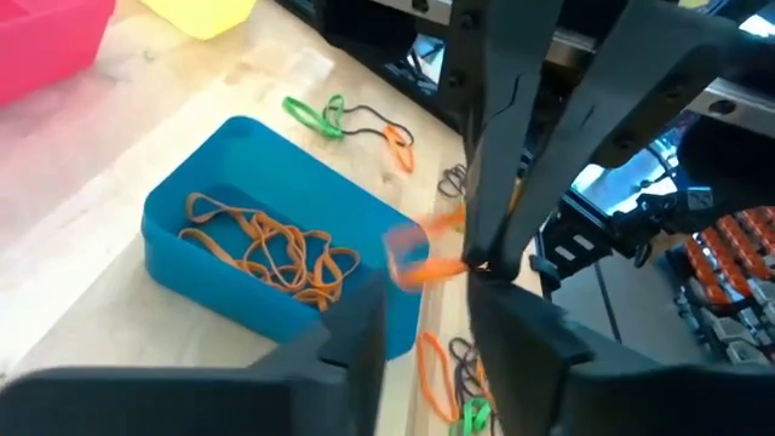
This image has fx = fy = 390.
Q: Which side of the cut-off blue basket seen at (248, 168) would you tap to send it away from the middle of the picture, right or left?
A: right
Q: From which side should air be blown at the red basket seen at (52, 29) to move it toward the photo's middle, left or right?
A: left
